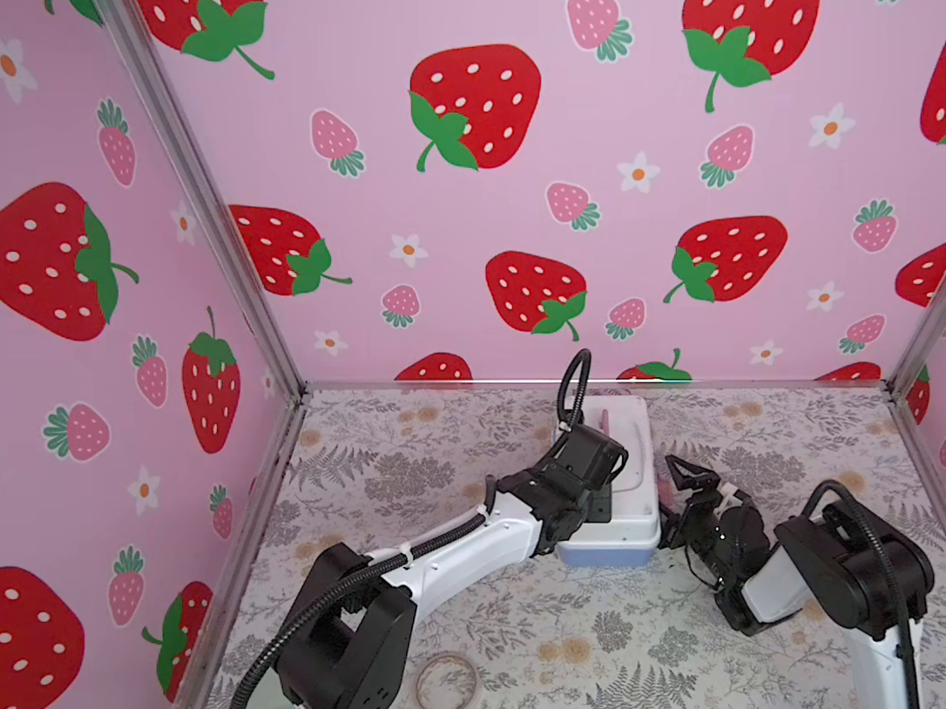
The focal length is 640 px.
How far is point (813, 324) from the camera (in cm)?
117.5
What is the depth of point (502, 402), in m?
1.219
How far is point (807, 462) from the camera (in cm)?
112.8
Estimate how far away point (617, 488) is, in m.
0.927
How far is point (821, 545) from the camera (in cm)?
62.6
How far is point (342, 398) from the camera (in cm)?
122.7
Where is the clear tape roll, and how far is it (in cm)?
(444, 683), 88.2 cm
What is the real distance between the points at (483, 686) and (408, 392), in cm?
59.6
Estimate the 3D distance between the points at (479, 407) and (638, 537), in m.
0.451
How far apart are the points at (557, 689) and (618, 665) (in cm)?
9.0
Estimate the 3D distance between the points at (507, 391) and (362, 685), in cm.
81.0
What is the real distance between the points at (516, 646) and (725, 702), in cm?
29.6
